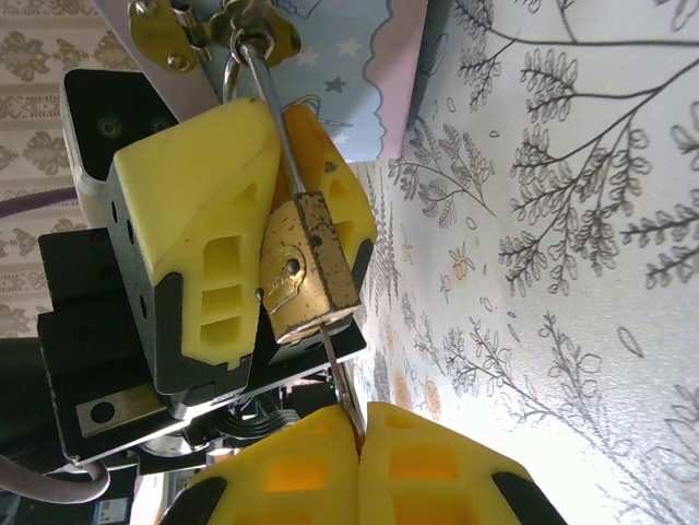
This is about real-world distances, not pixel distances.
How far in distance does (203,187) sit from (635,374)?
8.3 centimetres

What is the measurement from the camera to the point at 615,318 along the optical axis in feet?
0.23

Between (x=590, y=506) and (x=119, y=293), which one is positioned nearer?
(x=590, y=506)

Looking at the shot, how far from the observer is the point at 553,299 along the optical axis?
0.286 feet

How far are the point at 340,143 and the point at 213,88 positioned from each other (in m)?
0.06

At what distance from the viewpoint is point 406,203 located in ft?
0.61

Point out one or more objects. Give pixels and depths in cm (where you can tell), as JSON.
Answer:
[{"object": "tin", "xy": [341, 66], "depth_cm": 12.5}, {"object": "silvery shackle", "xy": [265, 93], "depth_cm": 9.3}, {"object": "worktop", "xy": [546, 273], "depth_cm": 8.9}, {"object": "key", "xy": [341, 383]}, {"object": "padlock", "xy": [306, 268], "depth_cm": 8.8}]

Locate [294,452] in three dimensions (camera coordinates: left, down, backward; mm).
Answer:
(10, 32, -71)

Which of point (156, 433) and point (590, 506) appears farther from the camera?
point (156, 433)

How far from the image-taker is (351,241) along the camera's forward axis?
4.38 inches

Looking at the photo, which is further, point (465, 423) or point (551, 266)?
point (465, 423)

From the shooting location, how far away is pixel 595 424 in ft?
0.26

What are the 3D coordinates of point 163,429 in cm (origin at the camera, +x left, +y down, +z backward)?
(5.8, 5.1, -13.0)

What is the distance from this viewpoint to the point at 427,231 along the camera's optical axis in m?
0.16

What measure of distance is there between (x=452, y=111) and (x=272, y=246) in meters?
0.07

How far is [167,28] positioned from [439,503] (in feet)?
0.37

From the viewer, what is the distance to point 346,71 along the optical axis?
0.420 ft

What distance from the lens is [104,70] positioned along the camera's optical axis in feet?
0.50
